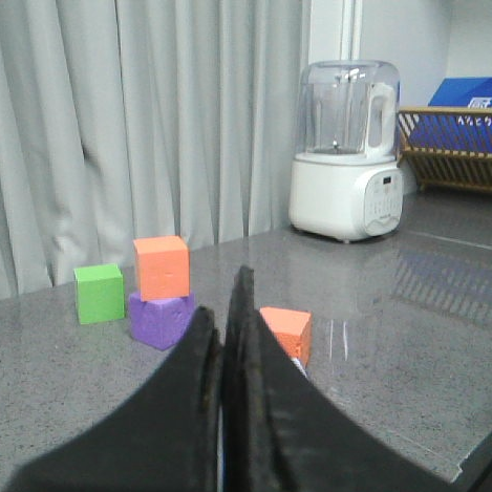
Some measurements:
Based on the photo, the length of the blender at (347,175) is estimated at three hundred seventy-one millimetres.
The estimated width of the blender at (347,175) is two hundred fourteen millimetres.
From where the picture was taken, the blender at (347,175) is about one thousand thirty-five millimetres away.
